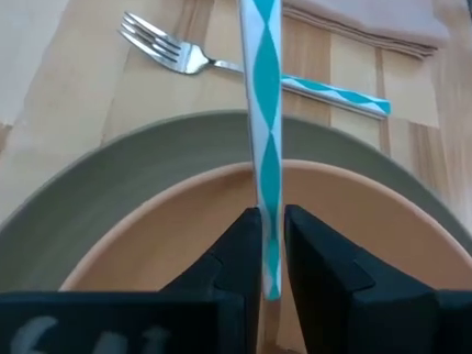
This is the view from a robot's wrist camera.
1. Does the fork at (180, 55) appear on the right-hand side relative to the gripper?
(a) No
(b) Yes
a
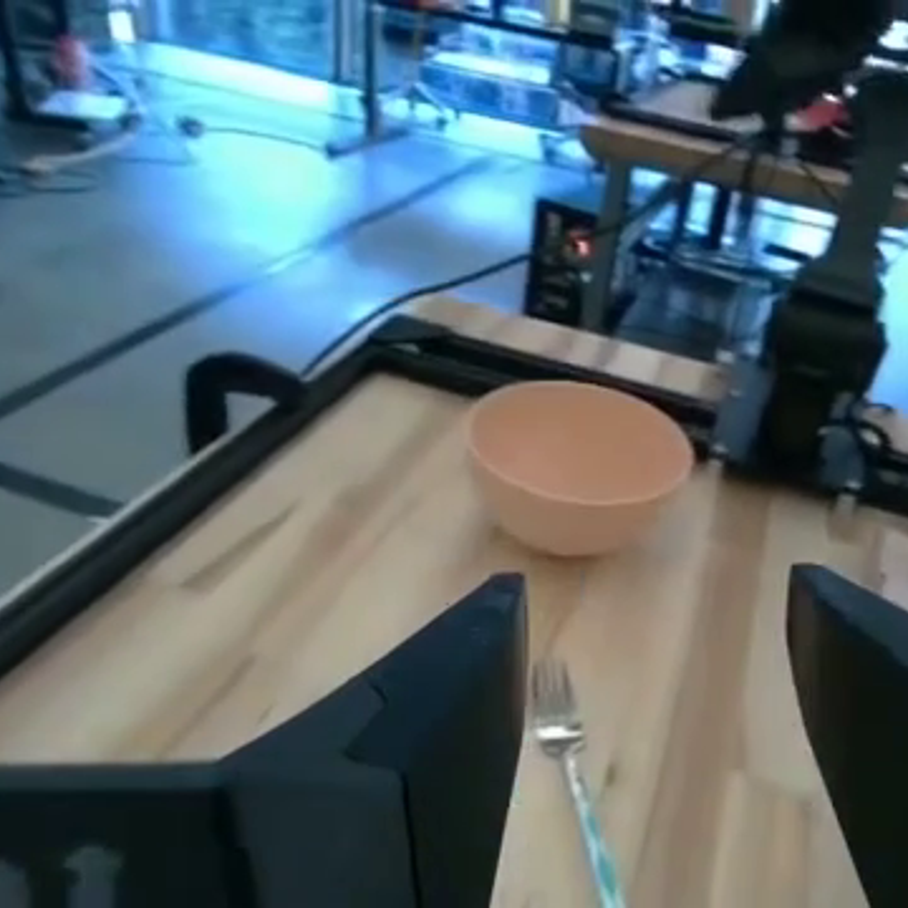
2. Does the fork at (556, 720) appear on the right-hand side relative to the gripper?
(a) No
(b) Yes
a
